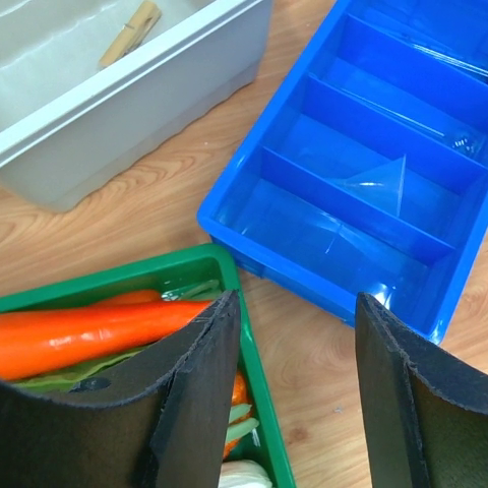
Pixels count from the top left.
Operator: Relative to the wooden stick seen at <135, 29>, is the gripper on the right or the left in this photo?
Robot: right
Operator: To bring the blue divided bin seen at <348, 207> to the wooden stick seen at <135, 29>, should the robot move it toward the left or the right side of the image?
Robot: left
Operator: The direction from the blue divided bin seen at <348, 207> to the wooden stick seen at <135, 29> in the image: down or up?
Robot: up
